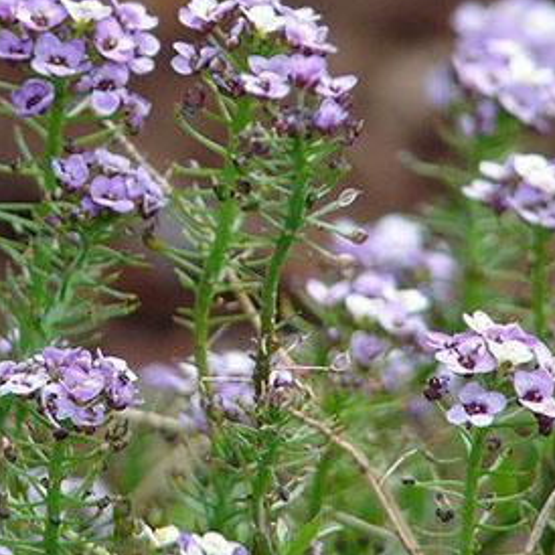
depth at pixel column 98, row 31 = 35.0 cm
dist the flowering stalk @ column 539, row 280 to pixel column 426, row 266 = 3.9 cm
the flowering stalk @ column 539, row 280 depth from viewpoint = 38.6 cm
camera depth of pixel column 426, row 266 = 42.4 cm
